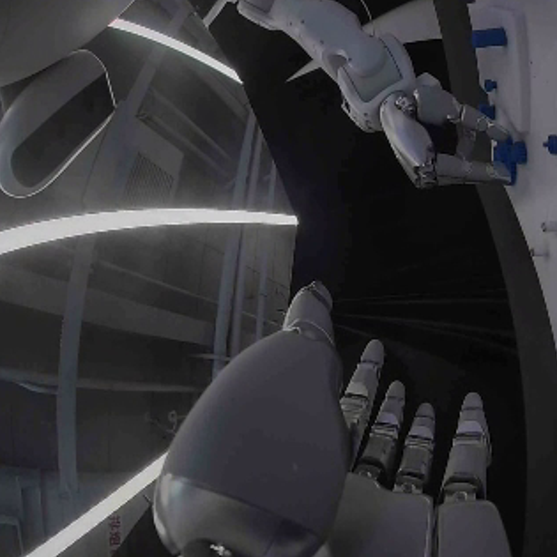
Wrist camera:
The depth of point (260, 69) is 1.34 m.
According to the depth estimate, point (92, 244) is 1.76 m from the camera.
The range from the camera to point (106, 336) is 1.82 m.
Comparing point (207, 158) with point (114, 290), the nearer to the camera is point (114, 290).
